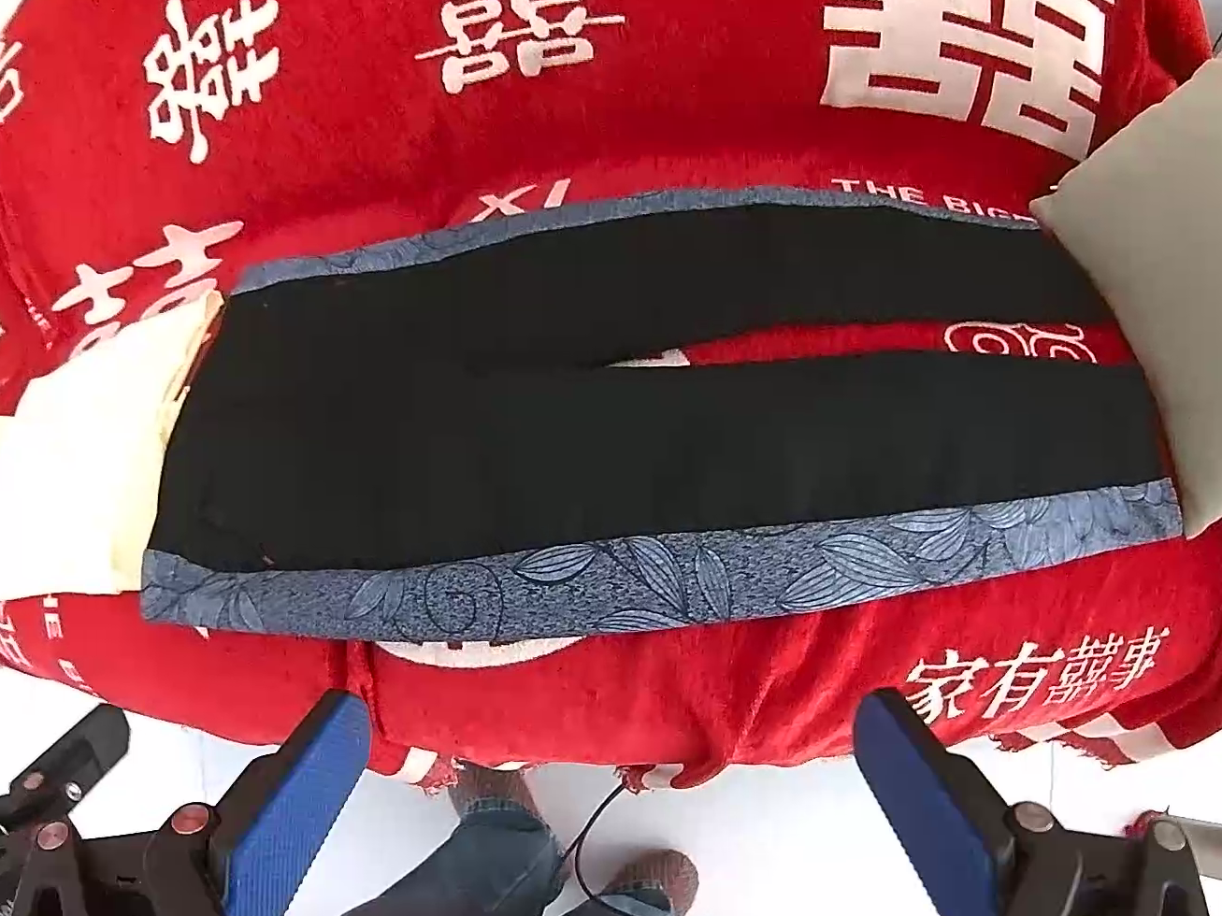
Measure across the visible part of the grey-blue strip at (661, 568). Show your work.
True span: about 5.4 cm
Opposite edges: (659, 534), (666, 628)
Span in pixels = sqrt((666 - 659)^2 + (628 - 534)^2) = 94 px
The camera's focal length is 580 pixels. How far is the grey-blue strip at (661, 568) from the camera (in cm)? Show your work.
Depth = focal length * true span / span in pixels = 580 * 5.4 / 94 = 33.3 cm
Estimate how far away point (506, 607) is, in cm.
33.5
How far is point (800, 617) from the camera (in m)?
0.320
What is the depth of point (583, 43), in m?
0.368
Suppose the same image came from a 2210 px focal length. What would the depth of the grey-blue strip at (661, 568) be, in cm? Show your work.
Depth = focal length * true span / span in pixels = 2210 * 5.4 / 94 = 127.0 cm
